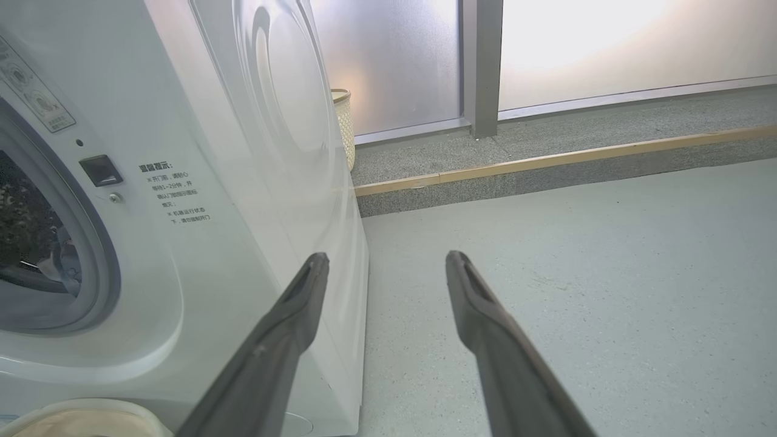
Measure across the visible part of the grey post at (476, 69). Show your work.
Actual size ≈ 12.0 cm
Edge pixels: (463, 69), (499, 69)
Apparent size = 499 - 463 = 36 px
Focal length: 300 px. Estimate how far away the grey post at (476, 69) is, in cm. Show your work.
Distance from the camera = focal length * actual size / apparent size = 300 * 12.0 / 36 = 100.0 cm
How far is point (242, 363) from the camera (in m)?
0.065
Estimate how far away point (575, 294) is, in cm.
63.7
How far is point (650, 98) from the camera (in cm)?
108.0
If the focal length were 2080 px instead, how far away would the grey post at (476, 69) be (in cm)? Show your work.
Distance from the camera = focal length * actual size / apparent size = 2080 * 12.0 / 36 = 693.3 cm
